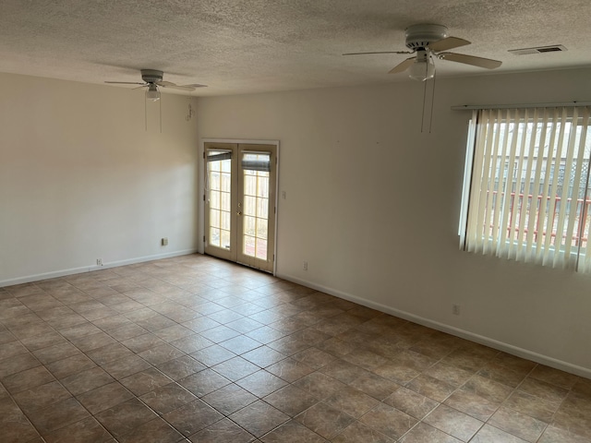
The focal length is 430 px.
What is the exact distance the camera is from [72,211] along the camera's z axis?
6.11 metres

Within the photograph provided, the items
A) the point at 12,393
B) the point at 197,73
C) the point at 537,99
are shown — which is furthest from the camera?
the point at 197,73

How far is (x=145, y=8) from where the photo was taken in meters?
2.56

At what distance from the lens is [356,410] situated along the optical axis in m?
3.27

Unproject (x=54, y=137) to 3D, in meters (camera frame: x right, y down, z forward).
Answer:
(-3.24, -1.14, 5.82)

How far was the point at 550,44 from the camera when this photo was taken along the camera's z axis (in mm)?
3023

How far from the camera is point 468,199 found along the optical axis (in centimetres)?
450

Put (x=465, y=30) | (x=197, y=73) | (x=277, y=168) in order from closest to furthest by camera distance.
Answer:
1. (x=465, y=30)
2. (x=197, y=73)
3. (x=277, y=168)

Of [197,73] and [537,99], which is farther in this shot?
[197,73]

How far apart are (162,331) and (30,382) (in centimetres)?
127

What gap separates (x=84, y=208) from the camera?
245 inches

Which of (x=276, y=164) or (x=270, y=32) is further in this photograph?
(x=276, y=164)

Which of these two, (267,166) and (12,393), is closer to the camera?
(12,393)

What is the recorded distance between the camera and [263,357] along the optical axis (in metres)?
4.02

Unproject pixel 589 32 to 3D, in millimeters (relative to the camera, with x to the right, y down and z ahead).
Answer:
(1842, -1183, 2703)

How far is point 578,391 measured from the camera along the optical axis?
12.0 ft

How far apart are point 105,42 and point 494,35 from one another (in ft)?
9.51

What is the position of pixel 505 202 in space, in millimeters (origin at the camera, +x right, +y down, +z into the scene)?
(2040, -184, 4191)

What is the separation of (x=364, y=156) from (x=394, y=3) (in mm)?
3021

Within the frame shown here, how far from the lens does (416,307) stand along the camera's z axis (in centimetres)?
500

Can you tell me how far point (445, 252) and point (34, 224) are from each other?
5.25 m

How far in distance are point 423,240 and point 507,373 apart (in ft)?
5.15

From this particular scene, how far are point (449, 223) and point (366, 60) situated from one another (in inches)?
77.6
